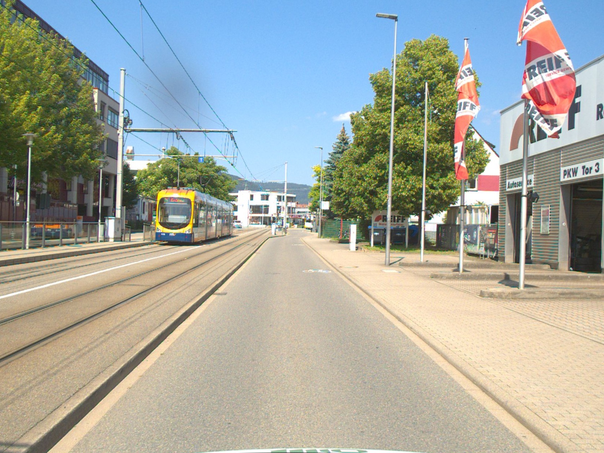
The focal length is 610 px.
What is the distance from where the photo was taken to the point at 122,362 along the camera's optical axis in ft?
20.2

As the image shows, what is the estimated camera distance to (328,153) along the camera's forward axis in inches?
2867

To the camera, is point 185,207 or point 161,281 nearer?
point 161,281

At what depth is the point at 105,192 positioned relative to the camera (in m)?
77.2

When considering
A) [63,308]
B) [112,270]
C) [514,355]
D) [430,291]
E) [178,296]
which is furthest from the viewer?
[112,270]

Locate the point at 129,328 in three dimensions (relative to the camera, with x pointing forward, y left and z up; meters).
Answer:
(7.92, 2.26, -1.28)

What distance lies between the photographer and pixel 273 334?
28.0ft

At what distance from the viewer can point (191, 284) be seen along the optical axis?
13.9 meters

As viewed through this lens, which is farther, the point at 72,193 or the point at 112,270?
the point at 72,193

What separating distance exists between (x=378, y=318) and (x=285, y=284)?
578 cm

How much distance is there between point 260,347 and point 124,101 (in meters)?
32.1

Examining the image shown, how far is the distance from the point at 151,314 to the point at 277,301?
329cm

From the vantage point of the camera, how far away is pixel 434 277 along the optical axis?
17494 mm

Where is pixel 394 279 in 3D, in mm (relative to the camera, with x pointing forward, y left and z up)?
(16920, -2557, -1383)

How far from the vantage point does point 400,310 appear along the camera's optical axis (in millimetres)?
10588

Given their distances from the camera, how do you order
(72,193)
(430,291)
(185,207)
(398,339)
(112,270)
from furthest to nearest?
(72,193) > (185,207) > (112,270) > (430,291) > (398,339)

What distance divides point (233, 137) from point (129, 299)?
89.8 feet

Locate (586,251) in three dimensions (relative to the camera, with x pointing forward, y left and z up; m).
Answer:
(24.32, -11.23, -0.96)

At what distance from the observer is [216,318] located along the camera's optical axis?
9.77 metres

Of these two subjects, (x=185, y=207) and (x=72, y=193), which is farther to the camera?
(x=72, y=193)

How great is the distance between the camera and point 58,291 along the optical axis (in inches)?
455

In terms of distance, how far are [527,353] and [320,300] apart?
221 inches

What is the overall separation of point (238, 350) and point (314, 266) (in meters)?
15.2
